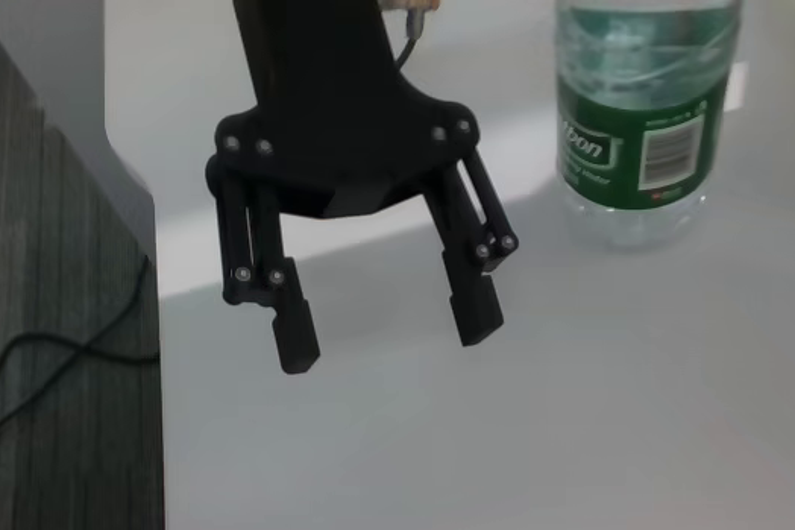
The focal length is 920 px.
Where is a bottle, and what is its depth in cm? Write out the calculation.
Pixel: (644, 64)
Opposite edges: (560, 123), (719, 123)
Span in pixels = 719 - 560 = 159 px
True span: about 5.4 cm
Depth = focal length * true span / span in pixels = 920 * 5.4 / 159 = 31.2 cm
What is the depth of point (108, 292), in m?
1.407
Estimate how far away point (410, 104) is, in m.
0.263
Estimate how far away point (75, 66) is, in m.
0.968
